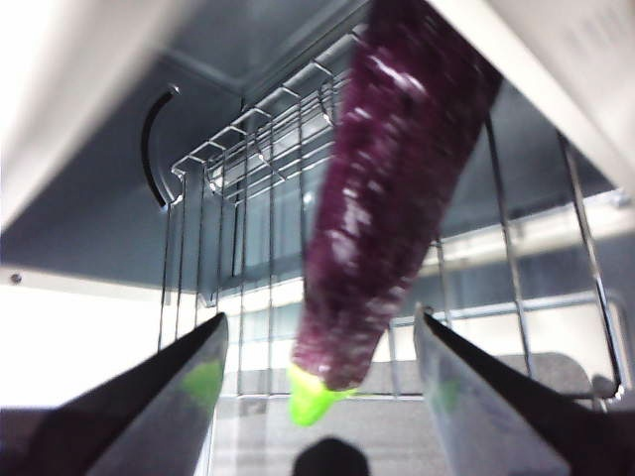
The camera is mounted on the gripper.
* **lateral move to align with the eggplant at (393, 188):** 0.020m right.
* **the eggplant at (393, 188) offset from the gripper tips along pointing direction:** 0.012m.
* **Vertical direction from the tool axis to the eggplant at (393, 188) in wrist view:** Up.
